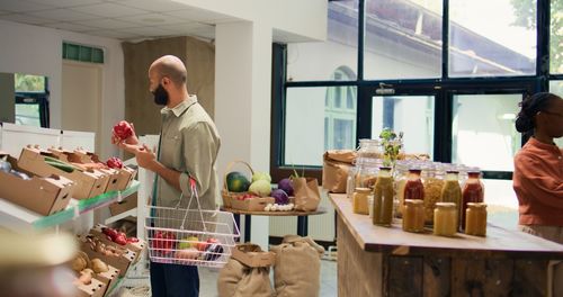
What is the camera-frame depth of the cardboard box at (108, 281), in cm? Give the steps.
Edges: (109, 265), (103, 296)
Physical size parallel to the image plane ≈ 14.9 cm
Size in pixels = √((109 - 103)² + (296 - 265)²) = 32 px
Focal length ≈ 620 px
Distance from the camera = focal length · physical size / size in pixels = 620 · 14.9 / 32 = 288.7 cm
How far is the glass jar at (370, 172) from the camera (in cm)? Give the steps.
Edges: (368, 157), (368, 187)
Physical size parallel to the image plane ≈ 13.6 cm
Size in pixels = 187 - 157 = 30 px
Distance from the camera = focal length · physical size / size in pixels = 620 · 13.6 / 30 = 281.1 cm
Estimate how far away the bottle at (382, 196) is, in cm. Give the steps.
Edges: (385, 166), (381, 226)
Physical size parallel to the image plane ≈ 21.1 cm
Size in pixels = √((385 - 381)² + (226 - 166)²) = 60 px
Distance from the camera = focal length · physical size / size in pixels = 620 · 21.1 / 60 = 218.0 cm
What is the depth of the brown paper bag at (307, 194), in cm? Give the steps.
Edges: (305, 177), (305, 211)
Physical size parallel to the image plane ≈ 26.5 cm
Size in pixels = 211 - 177 = 34 px
Distance from the camera = focal length · physical size / size in pixels = 620 · 26.5 / 34 = 483.2 cm
